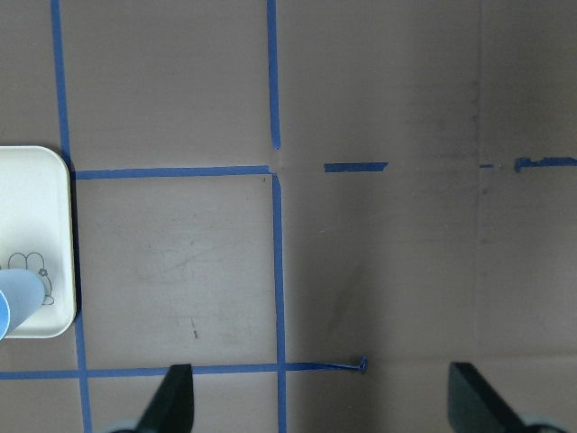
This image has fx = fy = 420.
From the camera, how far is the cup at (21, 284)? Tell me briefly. About 44.8cm.
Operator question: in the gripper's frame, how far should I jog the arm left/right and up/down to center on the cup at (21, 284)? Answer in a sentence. Go 30.3cm to the left and 4.4cm down.
